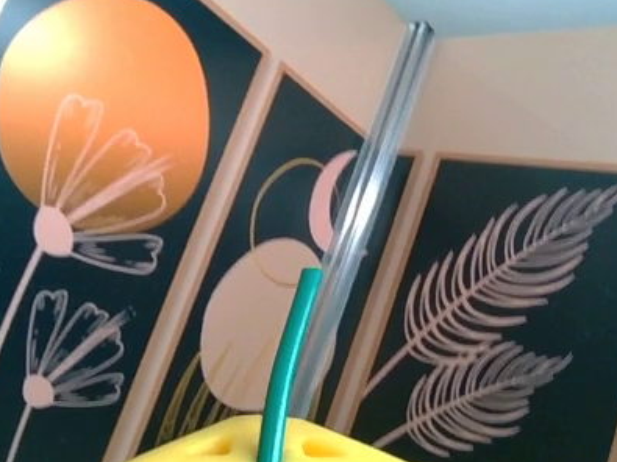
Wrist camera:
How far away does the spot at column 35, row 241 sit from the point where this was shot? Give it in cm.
I'd say 60.4 centimetres.

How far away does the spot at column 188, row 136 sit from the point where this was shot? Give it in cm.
I'd say 72.6 centimetres.

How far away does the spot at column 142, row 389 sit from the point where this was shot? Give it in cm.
I'd say 73.3 centimetres.

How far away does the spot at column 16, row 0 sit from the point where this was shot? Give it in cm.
I'd say 55.4 centimetres.

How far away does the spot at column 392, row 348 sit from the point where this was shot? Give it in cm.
I'd say 87.1 centimetres.

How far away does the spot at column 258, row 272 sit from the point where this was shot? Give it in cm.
I'd say 85.1 centimetres.

